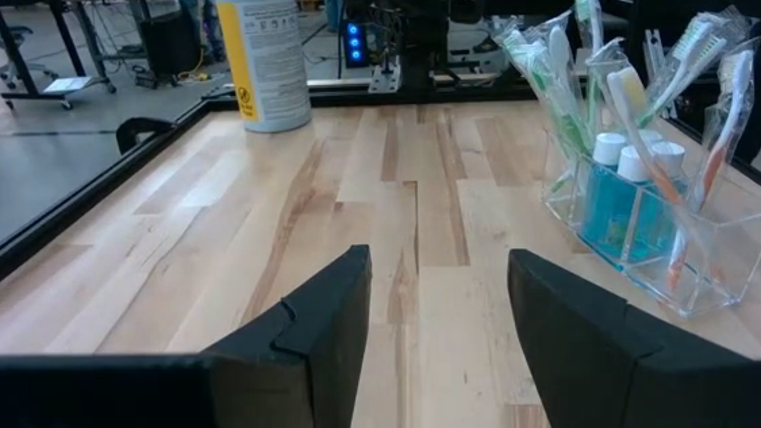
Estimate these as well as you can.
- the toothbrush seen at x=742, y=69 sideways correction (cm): 20.5 to the right
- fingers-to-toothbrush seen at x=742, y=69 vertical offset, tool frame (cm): 3.4 up
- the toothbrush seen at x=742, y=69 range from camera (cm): 27.3
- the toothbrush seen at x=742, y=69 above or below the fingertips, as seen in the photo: above
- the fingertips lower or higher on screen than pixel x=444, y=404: higher
